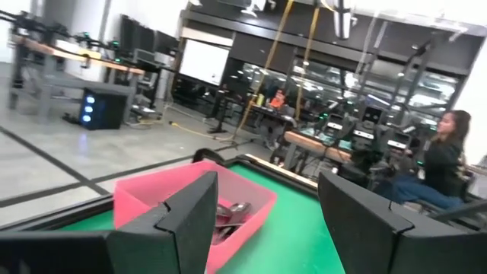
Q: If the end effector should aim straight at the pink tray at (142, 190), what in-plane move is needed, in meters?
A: left 0.180 m and down 0.160 m
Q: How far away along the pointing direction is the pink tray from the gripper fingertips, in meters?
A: 0.250 m
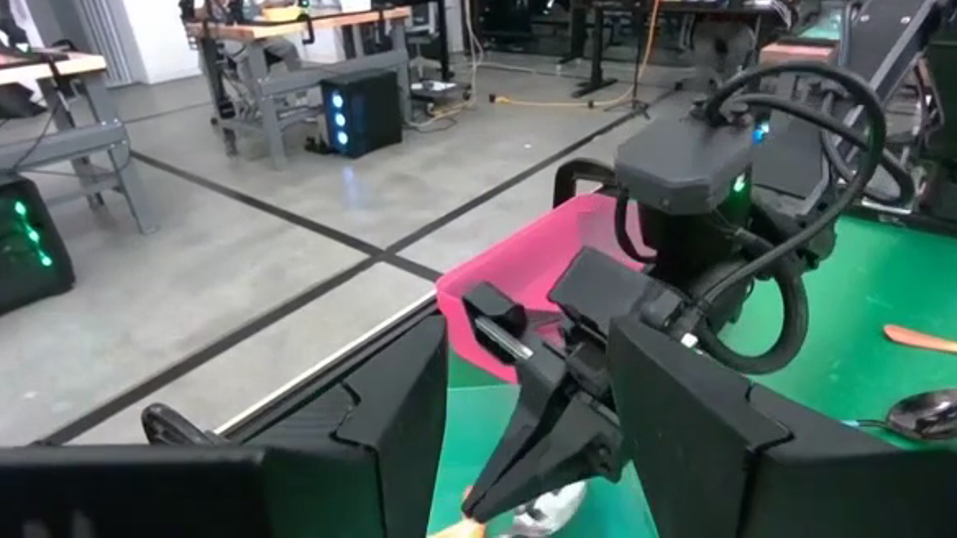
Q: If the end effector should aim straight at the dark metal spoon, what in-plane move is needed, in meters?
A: right 0.309 m and down 0.177 m
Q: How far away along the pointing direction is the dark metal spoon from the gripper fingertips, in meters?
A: 0.207 m
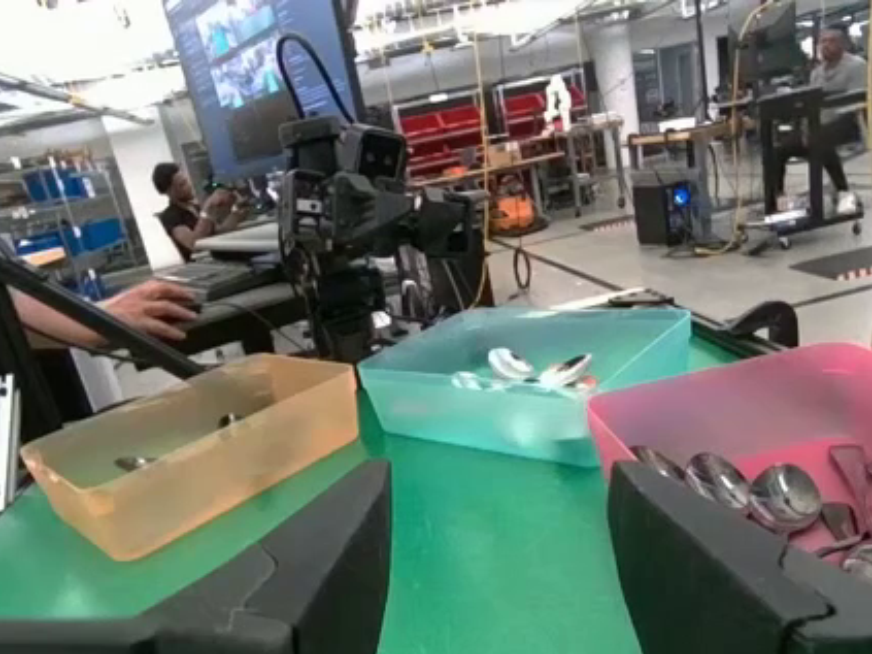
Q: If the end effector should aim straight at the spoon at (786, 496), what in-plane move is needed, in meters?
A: right 0.187 m and down 0.139 m
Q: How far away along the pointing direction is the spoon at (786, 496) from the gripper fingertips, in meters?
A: 0.230 m
